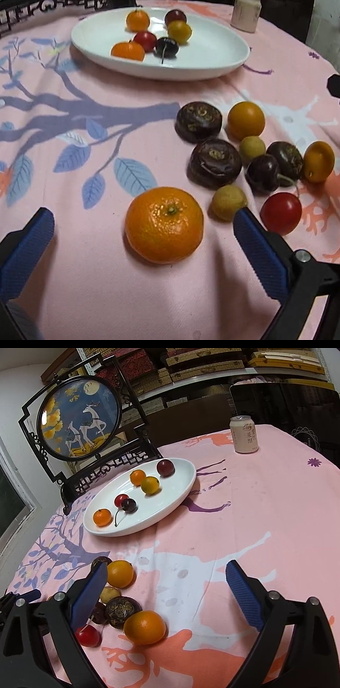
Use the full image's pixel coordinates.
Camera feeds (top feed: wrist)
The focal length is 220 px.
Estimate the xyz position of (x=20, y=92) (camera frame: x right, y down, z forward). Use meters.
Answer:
(-0.170, -0.086, 0.202)

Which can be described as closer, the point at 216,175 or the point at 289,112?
the point at 216,175

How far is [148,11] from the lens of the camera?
0.340m

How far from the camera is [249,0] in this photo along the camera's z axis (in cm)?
37.6

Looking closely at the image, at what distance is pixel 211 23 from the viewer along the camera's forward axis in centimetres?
33.5

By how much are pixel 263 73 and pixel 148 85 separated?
192 millimetres

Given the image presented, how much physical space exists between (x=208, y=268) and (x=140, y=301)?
4.6 cm

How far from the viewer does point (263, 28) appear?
482 millimetres

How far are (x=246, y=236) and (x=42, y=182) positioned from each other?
0.138 metres

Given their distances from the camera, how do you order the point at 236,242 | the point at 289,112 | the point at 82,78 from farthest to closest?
the point at 289,112, the point at 82,78, the point at 236,242

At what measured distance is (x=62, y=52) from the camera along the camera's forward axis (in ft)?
0.833

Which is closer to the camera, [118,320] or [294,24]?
[118,320]

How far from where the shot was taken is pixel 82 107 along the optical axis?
197mm

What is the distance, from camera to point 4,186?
0.452 feet

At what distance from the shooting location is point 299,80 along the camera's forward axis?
0.313m

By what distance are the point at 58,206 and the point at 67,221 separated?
0.51 inches

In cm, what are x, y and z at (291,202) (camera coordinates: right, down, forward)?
(8.4, 2.4, 13.6)

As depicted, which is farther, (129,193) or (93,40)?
(93,40)

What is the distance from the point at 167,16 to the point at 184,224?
1.189 feet

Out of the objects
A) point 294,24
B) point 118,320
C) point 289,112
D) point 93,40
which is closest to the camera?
point 118,320

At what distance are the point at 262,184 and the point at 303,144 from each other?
105 millimetres

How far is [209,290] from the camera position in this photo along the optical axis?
0.401 feet

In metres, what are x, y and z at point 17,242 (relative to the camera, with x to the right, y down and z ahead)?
(-0.061, 0.032, 0.073)
